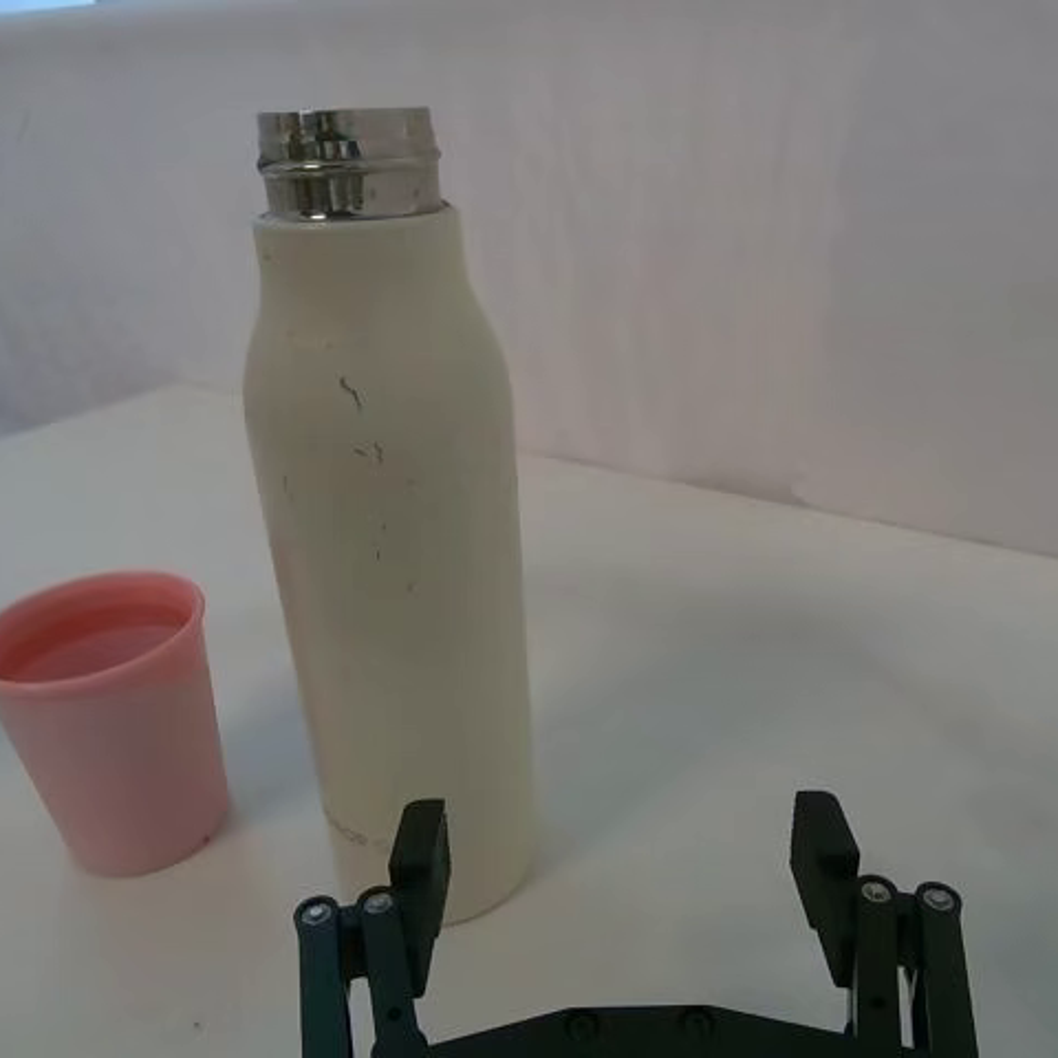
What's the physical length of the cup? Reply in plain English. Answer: I'd put the cup at 10 cm.
